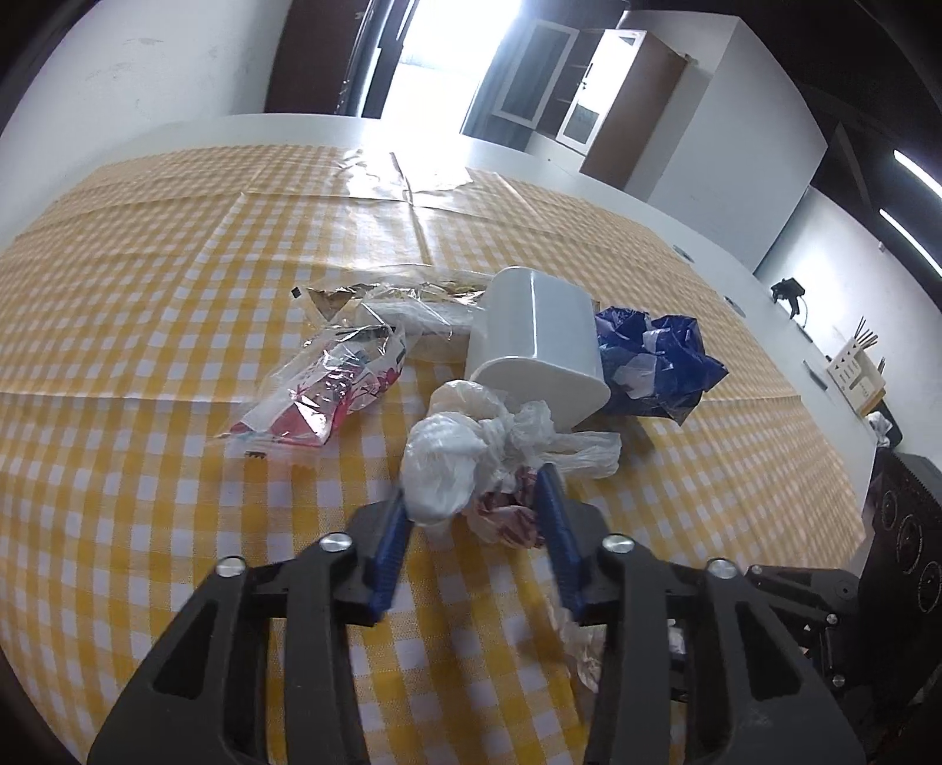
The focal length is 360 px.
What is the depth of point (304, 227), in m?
0.268
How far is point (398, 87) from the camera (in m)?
2.373
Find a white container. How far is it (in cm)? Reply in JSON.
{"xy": [534, 343], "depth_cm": 14.3}
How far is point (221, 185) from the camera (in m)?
0.288
